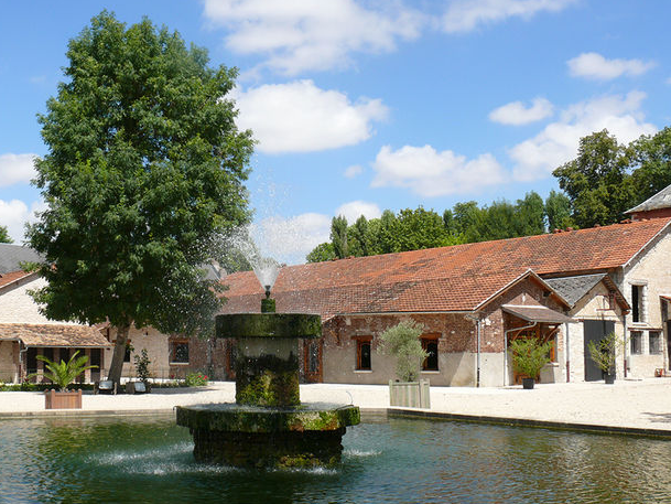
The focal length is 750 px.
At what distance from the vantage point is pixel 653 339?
41070 millimetres

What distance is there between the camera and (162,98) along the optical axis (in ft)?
104

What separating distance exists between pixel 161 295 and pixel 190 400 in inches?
268

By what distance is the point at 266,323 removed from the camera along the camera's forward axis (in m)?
12.4

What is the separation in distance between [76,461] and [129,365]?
32732 mm

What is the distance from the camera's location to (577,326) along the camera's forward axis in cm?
3600

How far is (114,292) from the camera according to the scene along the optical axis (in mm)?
30722

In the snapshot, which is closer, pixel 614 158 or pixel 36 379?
pixel 36 379

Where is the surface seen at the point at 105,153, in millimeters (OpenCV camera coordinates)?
(-9526, -4056, 30732)

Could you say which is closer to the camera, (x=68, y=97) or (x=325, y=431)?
(x=325, y=431)

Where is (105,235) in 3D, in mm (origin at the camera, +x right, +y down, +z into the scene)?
(-9135, -657, 29384)

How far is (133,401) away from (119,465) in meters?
13.3

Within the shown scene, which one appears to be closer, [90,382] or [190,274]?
[190,274]

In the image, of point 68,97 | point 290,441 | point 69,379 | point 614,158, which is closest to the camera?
point 290,441

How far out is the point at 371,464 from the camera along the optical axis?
40.6 feet

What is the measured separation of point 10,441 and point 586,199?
57969 mm

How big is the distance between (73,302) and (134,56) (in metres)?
10.7

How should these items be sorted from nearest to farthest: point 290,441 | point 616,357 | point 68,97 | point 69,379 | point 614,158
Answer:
1. point 290,441
2. point 69,379
3. point 68,97
4. point 616,357
5. point 614,158

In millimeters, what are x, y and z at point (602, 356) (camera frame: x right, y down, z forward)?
(11999, 4728, 34235)

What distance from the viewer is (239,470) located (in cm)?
1193

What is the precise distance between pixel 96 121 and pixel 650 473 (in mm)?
25371

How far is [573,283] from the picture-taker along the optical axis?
123ft

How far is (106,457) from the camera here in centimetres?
1310
